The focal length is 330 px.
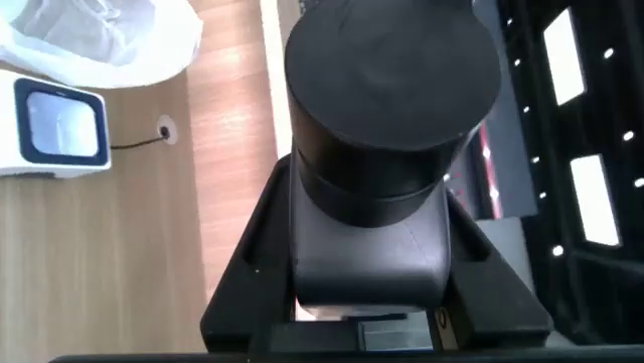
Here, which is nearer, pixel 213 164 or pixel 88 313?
pixel 88 313

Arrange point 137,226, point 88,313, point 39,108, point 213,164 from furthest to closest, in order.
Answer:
point 213,164 > point 137,226 > point 88,313 > point 39,108

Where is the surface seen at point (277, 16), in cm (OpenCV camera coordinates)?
(-6.8, -24.9, 49.6)

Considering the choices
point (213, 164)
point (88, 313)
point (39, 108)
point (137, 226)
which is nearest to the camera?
point (39, 108)

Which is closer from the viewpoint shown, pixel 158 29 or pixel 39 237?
pixel 39 237

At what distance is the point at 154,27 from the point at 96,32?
7.6 centimetres

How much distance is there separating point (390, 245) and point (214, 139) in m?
0.661

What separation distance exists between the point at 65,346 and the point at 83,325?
28 mm

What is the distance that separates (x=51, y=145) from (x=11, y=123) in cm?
3.8

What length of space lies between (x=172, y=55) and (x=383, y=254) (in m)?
0.493

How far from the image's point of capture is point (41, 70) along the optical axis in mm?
334

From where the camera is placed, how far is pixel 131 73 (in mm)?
413

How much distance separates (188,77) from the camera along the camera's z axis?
2.323 ft

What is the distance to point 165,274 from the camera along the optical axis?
558 mm

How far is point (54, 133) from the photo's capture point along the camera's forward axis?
34.1 cm

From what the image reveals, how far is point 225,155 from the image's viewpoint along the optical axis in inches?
26.61

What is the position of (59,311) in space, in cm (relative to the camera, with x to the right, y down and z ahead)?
(-30.9, 15.5, 38.1)

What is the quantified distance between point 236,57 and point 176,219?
35.1 centimetres

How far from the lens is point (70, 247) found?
40.5cm

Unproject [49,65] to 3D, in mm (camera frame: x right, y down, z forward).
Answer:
(-281, -118, 333)

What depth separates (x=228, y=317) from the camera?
2.74 inches

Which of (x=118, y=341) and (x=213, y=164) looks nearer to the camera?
(x=118, y=341)

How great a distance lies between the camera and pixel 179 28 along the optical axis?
476 mm
